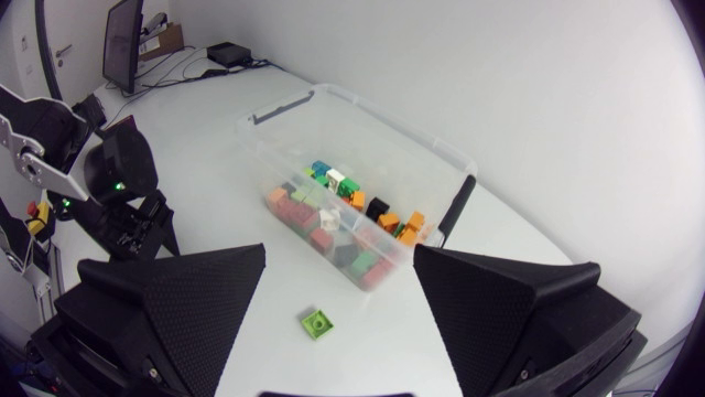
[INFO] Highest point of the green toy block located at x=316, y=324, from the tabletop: 20 mm
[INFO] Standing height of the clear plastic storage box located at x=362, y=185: 181 mm
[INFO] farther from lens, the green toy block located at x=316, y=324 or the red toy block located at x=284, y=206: the red toy block
